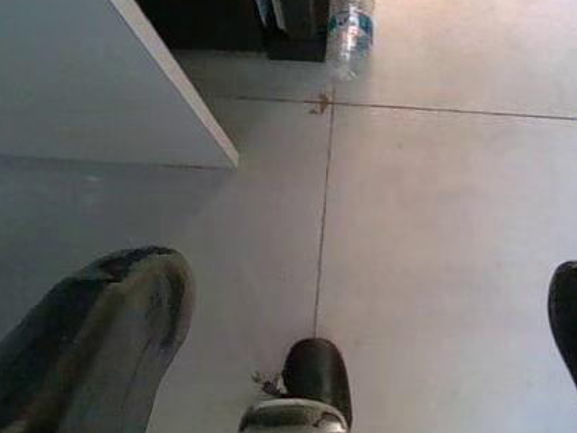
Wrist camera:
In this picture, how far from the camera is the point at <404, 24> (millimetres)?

689 mm

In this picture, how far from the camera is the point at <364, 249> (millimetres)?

640 mm

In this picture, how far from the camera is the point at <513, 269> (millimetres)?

617 mm

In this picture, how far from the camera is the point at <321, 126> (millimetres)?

674 mm

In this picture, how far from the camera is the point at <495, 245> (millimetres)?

624 mm

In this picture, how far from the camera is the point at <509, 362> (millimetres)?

598 mm

